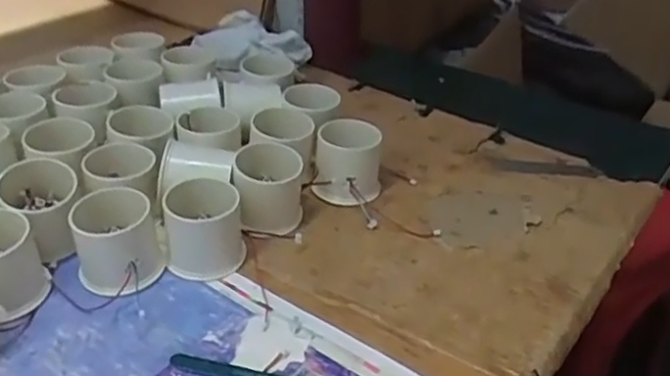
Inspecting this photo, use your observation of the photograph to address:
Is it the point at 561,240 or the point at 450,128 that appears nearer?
the point at 561,240

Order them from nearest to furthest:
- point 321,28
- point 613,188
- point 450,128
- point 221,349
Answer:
point 221,349
point 613,188
point 450,128
point 321,28

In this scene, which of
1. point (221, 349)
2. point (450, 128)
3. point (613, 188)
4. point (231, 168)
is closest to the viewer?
point (221, 349)

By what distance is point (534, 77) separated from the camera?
4.169 feet

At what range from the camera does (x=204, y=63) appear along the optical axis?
635 millimetres

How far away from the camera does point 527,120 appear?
29.98 inches

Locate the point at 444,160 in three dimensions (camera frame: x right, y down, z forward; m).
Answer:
(0.097, -0.025, 0.598)

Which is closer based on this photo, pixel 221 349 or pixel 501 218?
pixel 221 349

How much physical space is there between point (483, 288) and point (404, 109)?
26.0cm

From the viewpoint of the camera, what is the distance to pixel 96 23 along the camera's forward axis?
0.794 m

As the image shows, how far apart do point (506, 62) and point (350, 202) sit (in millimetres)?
782

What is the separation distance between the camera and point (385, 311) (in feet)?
1.427

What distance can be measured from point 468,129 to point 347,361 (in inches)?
12.27

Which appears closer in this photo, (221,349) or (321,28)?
(221,349)

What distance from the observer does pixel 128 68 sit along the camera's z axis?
599mm

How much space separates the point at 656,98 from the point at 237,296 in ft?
3.598

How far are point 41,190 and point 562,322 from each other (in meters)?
0.368

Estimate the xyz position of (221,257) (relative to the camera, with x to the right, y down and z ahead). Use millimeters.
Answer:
(-79, 48, 468)

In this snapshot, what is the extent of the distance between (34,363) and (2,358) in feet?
0.063

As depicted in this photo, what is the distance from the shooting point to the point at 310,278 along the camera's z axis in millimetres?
463

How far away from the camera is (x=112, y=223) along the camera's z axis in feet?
1.478

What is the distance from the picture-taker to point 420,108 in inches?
26.63

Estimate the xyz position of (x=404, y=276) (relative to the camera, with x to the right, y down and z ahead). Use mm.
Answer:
(48, 62, 466)
